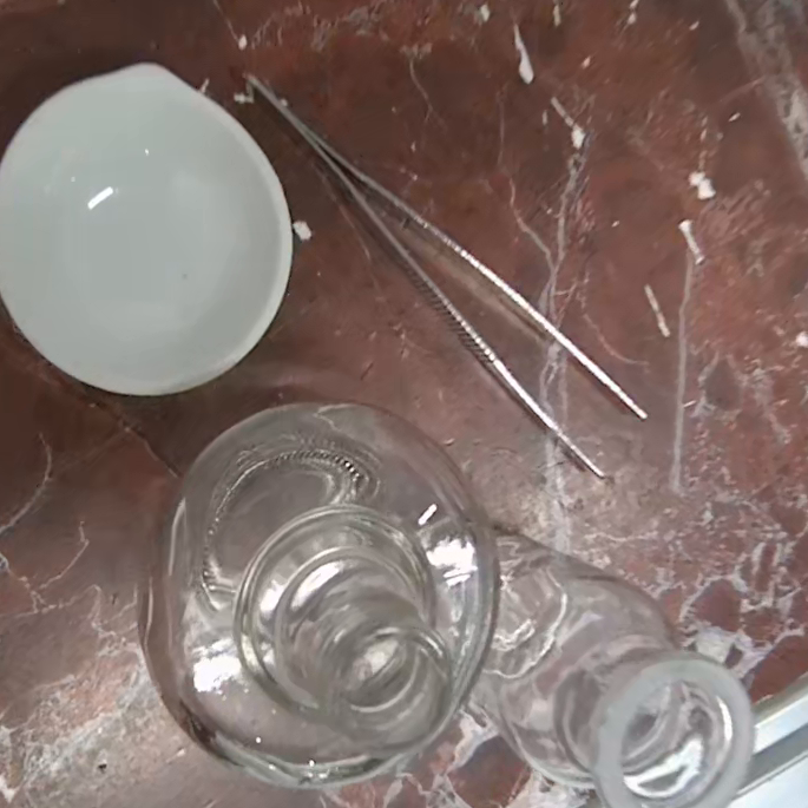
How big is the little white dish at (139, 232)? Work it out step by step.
True span: about 6.6 cm
Edges: (29, 343), (244, 129)
Span in pixels = sqrt((244 - 29)^2 + (343 - 129)^2) = 303 px
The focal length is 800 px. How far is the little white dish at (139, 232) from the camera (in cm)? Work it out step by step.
Depth = focal length * true span / span in pixels = 800 * 6.6 / 303 = 17.4 cm
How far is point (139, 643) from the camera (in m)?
0.210
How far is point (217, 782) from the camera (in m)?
0.218
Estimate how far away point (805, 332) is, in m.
0.240
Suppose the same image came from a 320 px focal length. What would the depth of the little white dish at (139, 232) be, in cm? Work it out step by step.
Depth = focal length * true span / span in pixels = 320 * 6.6 / 303 = 7.0 cm
